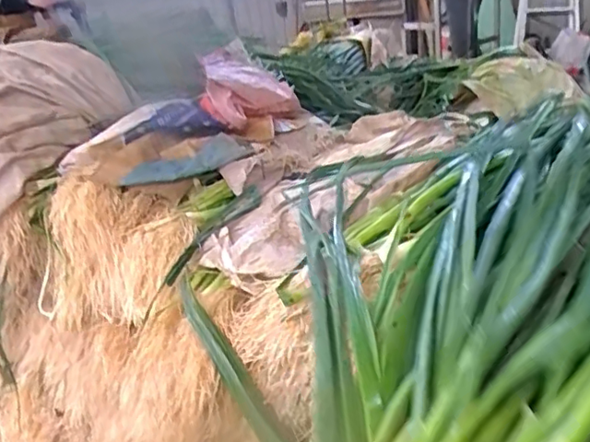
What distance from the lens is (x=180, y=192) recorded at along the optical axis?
0.89 m

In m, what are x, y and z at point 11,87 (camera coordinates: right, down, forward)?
(-0.458, -0.217, 0.989)

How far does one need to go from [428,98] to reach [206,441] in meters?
1.13

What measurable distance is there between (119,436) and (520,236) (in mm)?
657

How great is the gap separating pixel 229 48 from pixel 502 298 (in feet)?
2.63

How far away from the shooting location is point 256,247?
0.71m

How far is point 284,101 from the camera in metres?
1.06

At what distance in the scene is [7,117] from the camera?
37.38 inches

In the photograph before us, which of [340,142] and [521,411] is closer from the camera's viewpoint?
[521,411]

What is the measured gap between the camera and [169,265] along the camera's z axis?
773 mm

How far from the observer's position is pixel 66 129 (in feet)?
3.17

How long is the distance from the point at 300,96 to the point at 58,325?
614 millimetres

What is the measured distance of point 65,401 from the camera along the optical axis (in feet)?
2.91

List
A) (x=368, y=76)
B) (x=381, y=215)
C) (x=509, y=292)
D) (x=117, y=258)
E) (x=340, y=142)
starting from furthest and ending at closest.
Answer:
(x=368, y=76) > (x=340, y=142) > (x=117, y=258) > (x=381, y=215) > (x=509, y=292)

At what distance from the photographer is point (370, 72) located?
1575 mm

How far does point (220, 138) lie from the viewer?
946 millimetres

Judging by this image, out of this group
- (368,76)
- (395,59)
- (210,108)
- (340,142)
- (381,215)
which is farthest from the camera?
(395,59)

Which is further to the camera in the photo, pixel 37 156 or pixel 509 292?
pixel 37 156

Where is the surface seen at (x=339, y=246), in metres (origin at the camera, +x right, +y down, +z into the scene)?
(0.041, 0.023, 0.537)

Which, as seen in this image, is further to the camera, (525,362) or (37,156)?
(37,156)

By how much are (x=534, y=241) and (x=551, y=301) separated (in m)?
0.06

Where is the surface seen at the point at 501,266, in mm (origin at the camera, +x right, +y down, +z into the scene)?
(147, 32, 415)

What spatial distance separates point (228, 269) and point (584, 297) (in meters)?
0.41
